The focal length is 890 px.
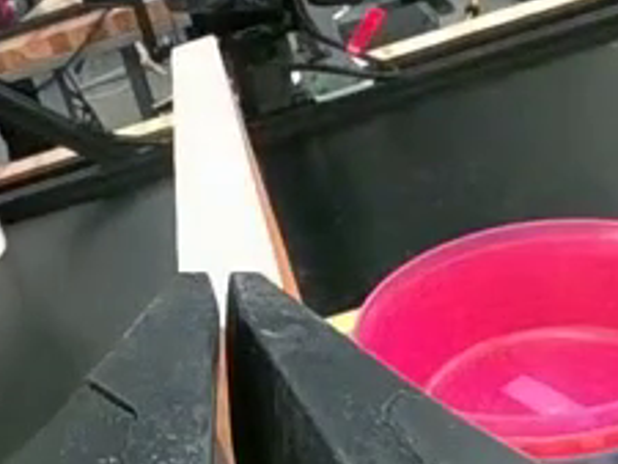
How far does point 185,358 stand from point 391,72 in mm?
722

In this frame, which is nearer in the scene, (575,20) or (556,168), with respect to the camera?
(556,168)

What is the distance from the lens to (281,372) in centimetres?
8.0

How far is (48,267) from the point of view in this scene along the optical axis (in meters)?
0.655

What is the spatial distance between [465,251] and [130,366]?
287mm

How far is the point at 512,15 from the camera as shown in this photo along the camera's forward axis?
2.765ft

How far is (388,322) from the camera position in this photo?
1.102ft

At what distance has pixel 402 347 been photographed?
13.61 inches

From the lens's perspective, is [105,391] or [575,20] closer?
[105,391]

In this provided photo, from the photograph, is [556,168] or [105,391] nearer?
[105,391]

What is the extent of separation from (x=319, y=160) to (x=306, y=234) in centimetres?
13.0

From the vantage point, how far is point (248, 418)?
3.68 inches

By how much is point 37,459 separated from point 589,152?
1.800 feet

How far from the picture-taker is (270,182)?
2.228 ft

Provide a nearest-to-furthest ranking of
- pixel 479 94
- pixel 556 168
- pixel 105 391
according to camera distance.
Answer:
pixel 105 391
pixel 556 168
pixel 479 94

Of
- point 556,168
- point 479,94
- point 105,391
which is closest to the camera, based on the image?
point 105,391

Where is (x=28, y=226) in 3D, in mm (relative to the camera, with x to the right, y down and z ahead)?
(-244, -4, 755)

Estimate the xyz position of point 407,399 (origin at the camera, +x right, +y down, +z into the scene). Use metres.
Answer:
(0.008, 0.014, 0.077)

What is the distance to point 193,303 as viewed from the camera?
9.5cm

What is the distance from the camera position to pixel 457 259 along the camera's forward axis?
0.354 m

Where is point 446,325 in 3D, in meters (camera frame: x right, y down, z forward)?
(0.050, 0.035, 0.360)

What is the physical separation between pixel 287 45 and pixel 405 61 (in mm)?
124
